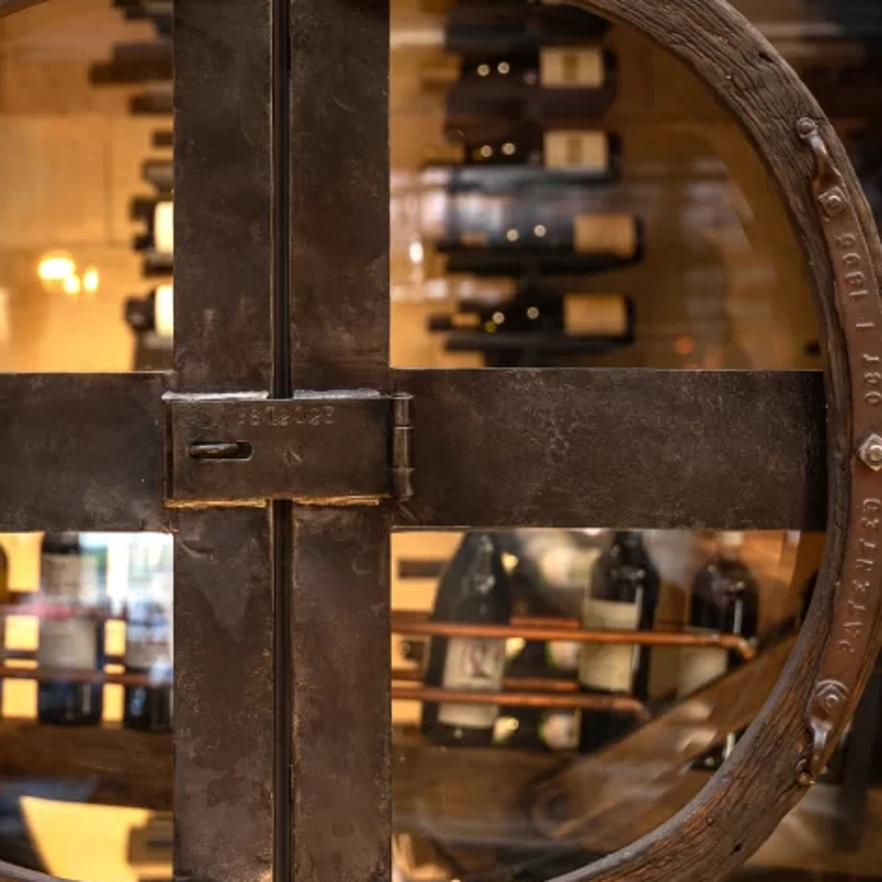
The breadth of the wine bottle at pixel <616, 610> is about nine centimetres.
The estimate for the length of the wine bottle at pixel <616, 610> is twenty-nine centimetres.
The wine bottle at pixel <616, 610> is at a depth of one hundred eighty-three centimetres.
